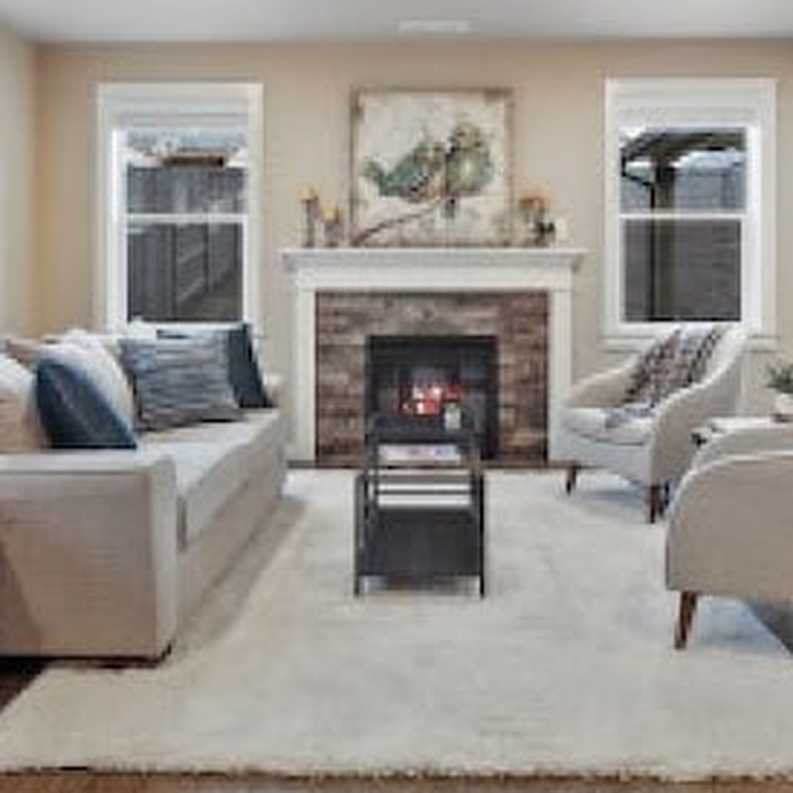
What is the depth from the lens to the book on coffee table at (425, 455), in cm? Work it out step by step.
Edge pixels: (377, 456), (463, 456)
True span across the view ~ 33.6 cm
Apparent span = 463 - 377 = 86 px
Focal length ~ 1050 px
Depth = focal length * true span / apparent span = 1050 * 33.6 / 86 = 410.2 cm
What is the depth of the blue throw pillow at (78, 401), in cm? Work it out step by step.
Edge pixels: (46, 351), (125, 450)
True span across the view ~ 40.6 cm
Apparent span = sqrt((125 - 46)**2 + (450 - 351)**2) = 127 px
Depth = focal length * true span / apparent span = 1050 * 40.6 / 127 = 335.7 cm
